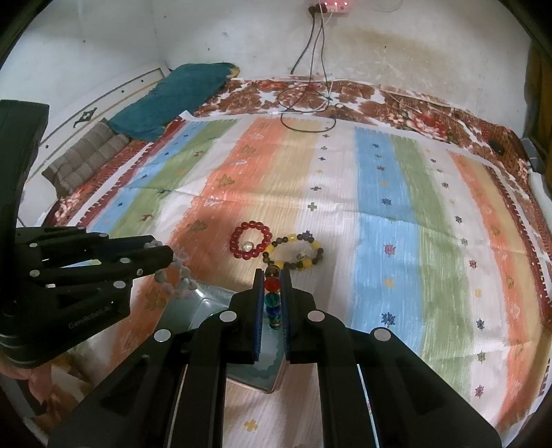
Q: Check which of the spot at [323, 246] and the spot at [357, 300] is farther from the camera.
A: spot at [323, 246]
Q: From where this photo was taken, how far away is the spot at [185, 123]? [millimeters] Digits only.
A: 687
Q: What's the depth to the spot at [157, 353]? [millimeters] Digits only.
A: 54
Q: Which is the more distant of the spot at [108, 197] and the spot at [315, 374]?
A: spot at [108, 197]
Q: Work out how far the spot at [100, 150] is from the camera's viewpoint. [millimeters] Digits only.
A: 577
